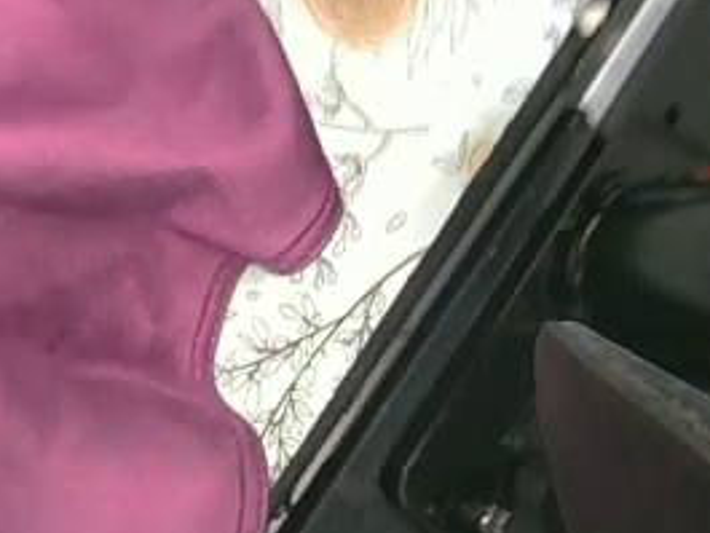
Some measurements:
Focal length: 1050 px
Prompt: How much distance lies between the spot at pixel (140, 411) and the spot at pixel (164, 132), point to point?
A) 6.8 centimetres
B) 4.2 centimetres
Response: A) 6.8 centimetres

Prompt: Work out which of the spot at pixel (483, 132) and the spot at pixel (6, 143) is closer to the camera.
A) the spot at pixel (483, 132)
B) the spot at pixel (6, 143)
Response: B) the spot at pixel (6, 143)

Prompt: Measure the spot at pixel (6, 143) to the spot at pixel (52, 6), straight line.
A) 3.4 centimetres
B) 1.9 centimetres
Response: A) 3.4 centimetres

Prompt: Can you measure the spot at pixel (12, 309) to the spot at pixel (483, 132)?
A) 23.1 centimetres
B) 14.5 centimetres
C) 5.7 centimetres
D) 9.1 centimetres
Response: B) 14.5 centimetres

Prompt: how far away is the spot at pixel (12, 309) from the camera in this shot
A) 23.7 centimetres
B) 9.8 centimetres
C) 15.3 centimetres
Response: A) 23.7 centimetres

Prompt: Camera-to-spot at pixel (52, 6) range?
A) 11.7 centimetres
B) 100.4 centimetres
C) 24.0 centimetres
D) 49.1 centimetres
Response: C) 24.0 centimetres

